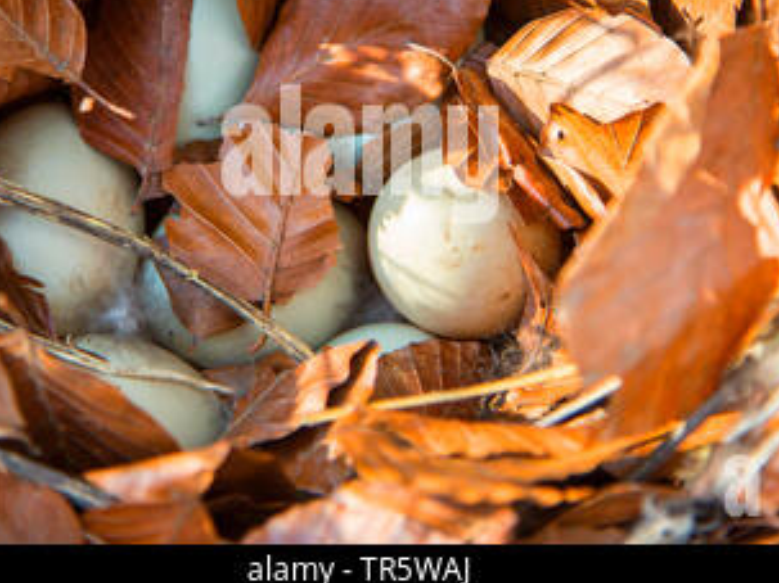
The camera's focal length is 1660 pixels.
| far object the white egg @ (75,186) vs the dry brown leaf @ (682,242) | The white egg |
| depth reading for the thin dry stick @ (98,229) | 0.43 meters |
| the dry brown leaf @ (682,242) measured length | 0.09 meters |
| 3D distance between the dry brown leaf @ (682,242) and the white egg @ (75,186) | 0.17 meters |
